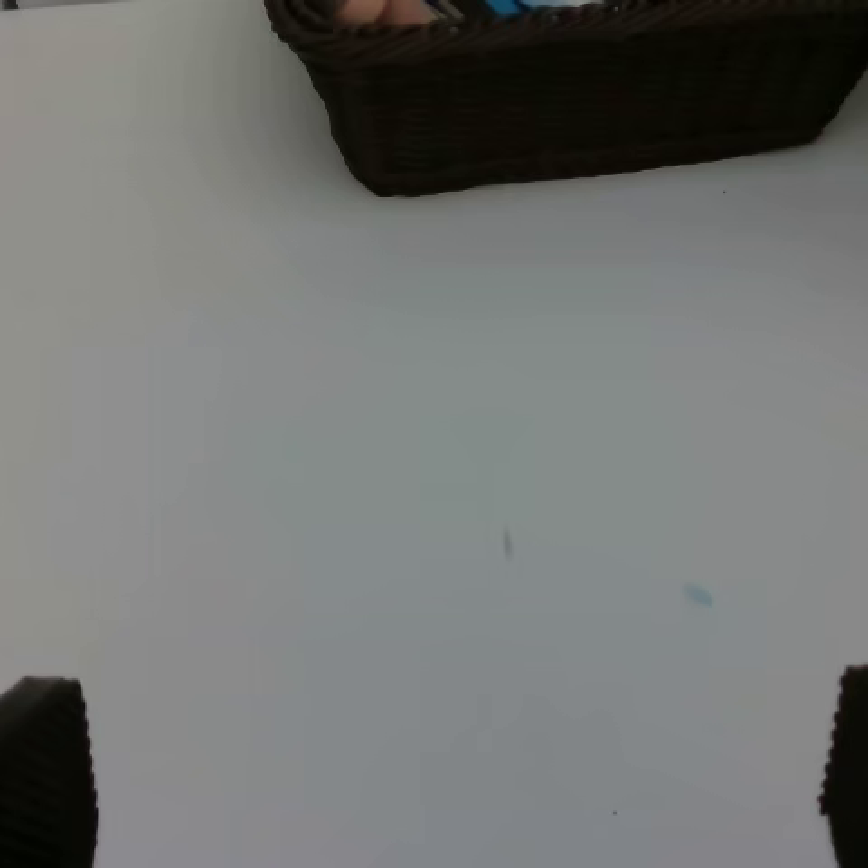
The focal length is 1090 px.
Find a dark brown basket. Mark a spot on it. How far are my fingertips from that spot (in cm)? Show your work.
Where the fingertips would meet: at (459, 707), depth ≈ 12.4 cm
Dark brown basket: at (584, 109), depth ≈ 43.5 cm
Ahead = object depth - fingertip depth = 43.5 - 12.4 = 31.1 cm
Right of the fingertips ≈ 5.8 cm
Down from the fingertips ≈ -16.1 cm
Total distance = √(ahead² + right² + down²) = √(31.1² + 5.8² + (-16.1)²) = 35.5 cm
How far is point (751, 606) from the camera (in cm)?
37.3
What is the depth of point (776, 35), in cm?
40.9
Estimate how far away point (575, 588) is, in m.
0.38
